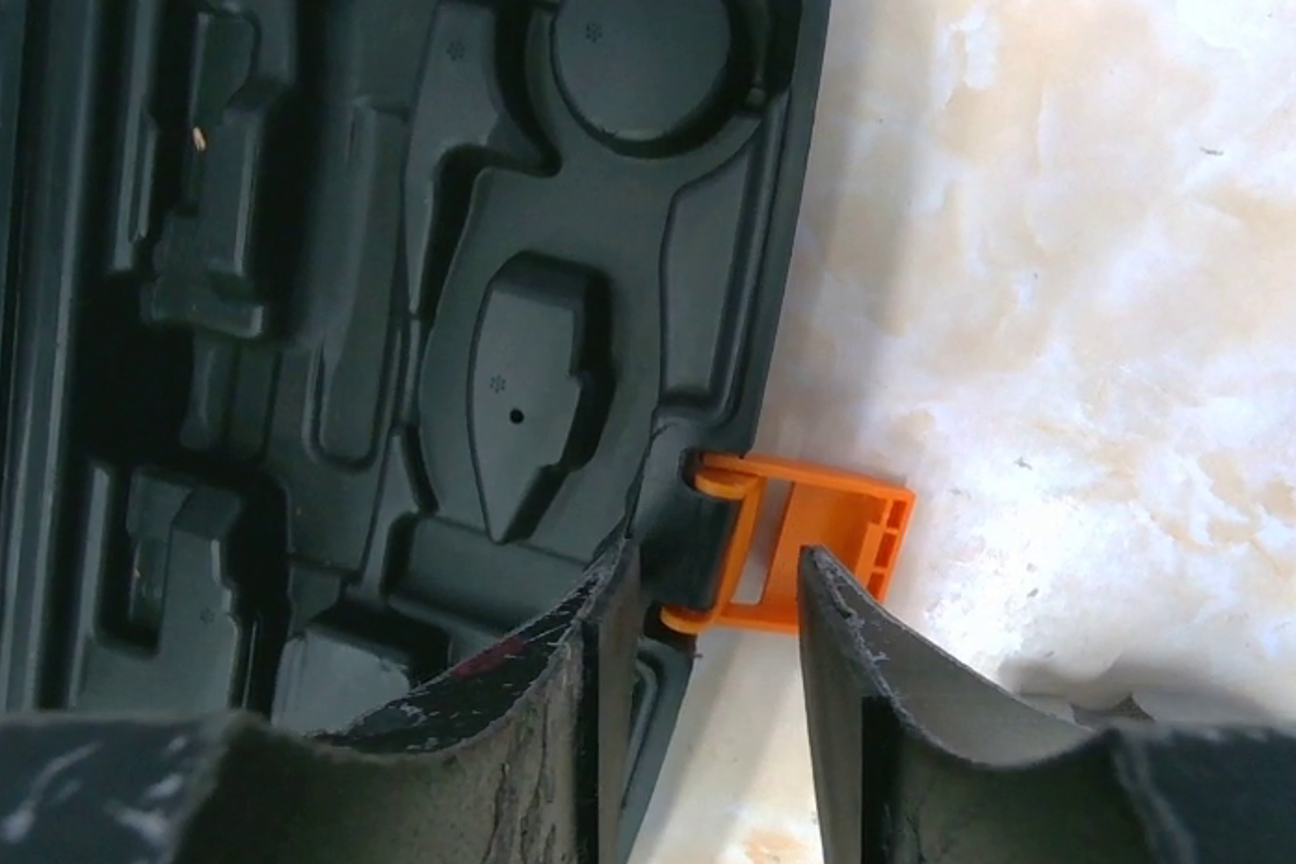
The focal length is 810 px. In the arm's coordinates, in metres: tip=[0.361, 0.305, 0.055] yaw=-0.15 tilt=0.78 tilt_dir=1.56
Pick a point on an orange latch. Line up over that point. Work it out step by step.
Orange latch: at (845, 511)
Going straight down, the gripper lands at: (720, 557)
Error right in the image ≈ 0.023 m
Error up in the image ≈ 0.006 m
Image right, in the arm's axes = (cos(yaw), sin(yaw)) = (cos(-0.15), sin(-0.15)) = (0.989, -0.149)
Image up, in the arm's axes = (-sin(yaw), cos(yaw)) = (0.149, 0.989)
Move = error right × image right + error up × image up = 0.023 × (0.989, -0.149) + 0.006 × (0.149, 0.989) = (0.024, 0.003) m
Goal = tip + move = (0.361, 0.305) + (0.024, 0.003) = (0.385, 0.308) m
Distance to move = √(0.024² + 0.003²) = 0.024 m
Lined up to begin with (within 0.02 m)? 0.024 ≥ 0.02, so no
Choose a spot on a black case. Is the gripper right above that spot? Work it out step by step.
Black case: at (374, 236)
Going straight down, the gripper lands at: (720, 557)
Error right in the image ≈ -0.079 m
Error up in the image ≈ 0.065 m
Image right, in the arm's axes = (cos(yaw), sin(yaw)) = (cos(-0.15), sin(-0.15)) = (0.989, -0.149)
Image up, in the arm's axes = (-sin(yaw), cos(yaw)) = (0.149, 0.989)
Move = error right × image right + error up × image up = -0.079 × (0.989, -0.149) + 0.065 × (0.149, 0.989) = (-0.068, 0.076) m
Goal = tip + move = (0.361, 0.305) + (-0.068, 0.076) = (0.293, 0.381) m
Distance to move = √((-0.068)² + 0.076²) = 0.102 m
Lined up (within 0.02 m)? 0.102 ≥ 0.02, so no
